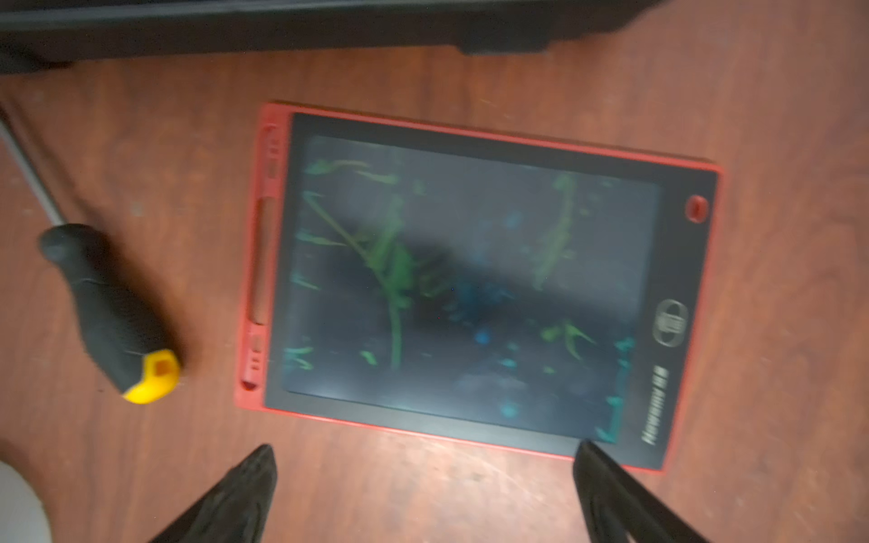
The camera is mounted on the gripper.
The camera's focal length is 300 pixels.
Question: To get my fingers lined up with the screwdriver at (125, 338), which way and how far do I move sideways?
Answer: 14.1 centimeters to the left

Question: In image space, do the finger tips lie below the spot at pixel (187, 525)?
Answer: no

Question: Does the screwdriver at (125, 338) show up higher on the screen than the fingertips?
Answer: yes

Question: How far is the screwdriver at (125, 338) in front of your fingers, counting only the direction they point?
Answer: roughly 5.3 centimeters

